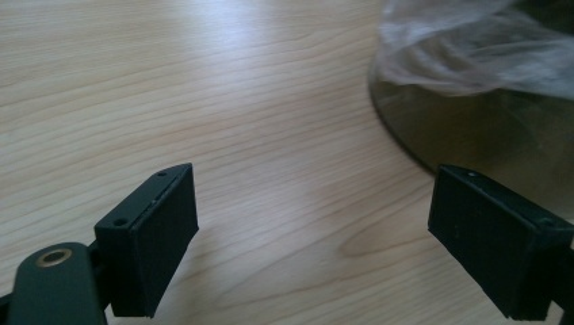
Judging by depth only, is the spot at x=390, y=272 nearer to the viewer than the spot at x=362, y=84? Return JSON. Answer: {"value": true}
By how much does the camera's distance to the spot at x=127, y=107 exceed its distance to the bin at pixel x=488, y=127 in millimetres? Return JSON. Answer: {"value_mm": 35}
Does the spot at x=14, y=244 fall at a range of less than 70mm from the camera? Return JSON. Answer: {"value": false}
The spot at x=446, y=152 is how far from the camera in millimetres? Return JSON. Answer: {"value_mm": 123}
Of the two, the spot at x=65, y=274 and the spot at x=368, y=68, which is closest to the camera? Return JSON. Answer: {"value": "spot at x=65, y=274"}
